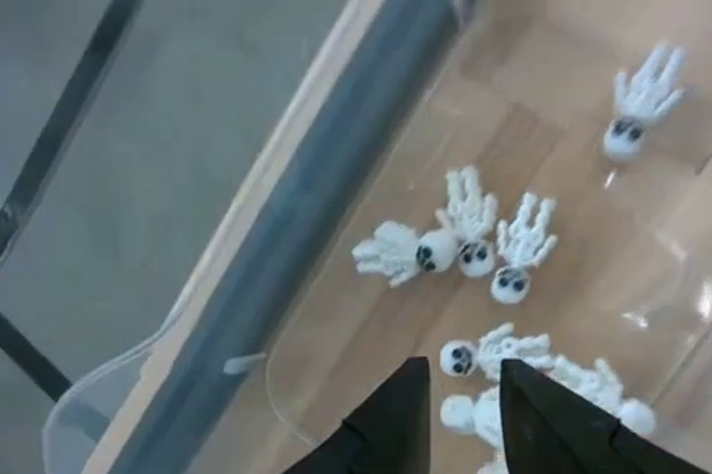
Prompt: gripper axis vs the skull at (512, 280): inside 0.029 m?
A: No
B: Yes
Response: B

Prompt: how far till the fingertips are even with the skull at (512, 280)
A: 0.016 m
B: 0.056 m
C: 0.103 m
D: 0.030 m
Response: B

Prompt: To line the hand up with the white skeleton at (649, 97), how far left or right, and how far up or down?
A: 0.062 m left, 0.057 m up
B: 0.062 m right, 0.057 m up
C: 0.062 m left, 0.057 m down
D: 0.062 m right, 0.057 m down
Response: B

